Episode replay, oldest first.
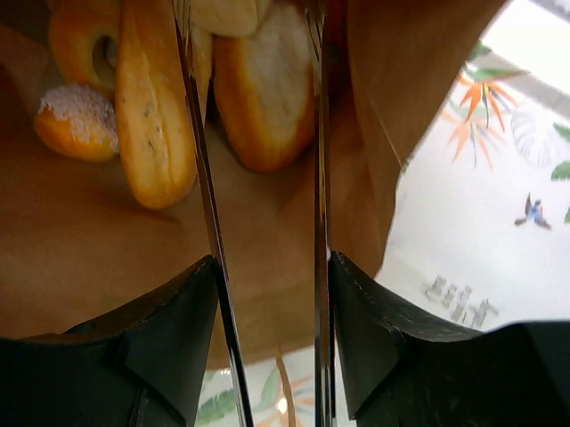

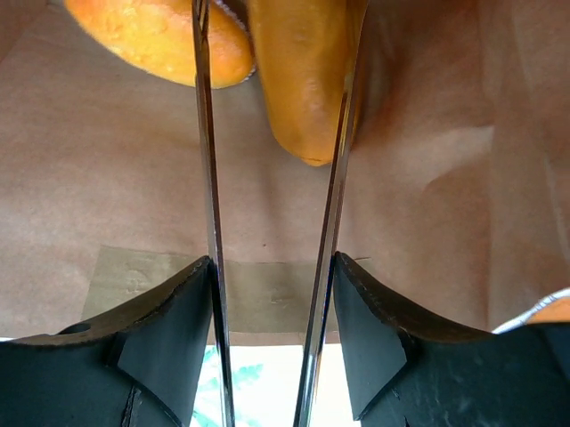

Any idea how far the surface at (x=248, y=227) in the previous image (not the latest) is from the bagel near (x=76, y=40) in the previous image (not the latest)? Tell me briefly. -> 0.184 meters
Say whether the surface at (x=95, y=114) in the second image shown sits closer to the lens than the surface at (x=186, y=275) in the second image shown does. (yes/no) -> No.
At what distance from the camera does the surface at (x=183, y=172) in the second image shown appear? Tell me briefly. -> Estimated at 0.222 meters.
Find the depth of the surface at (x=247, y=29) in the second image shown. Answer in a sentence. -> The surface at (x=247, y=29) in the second image shown sits about 0.219 meters away.
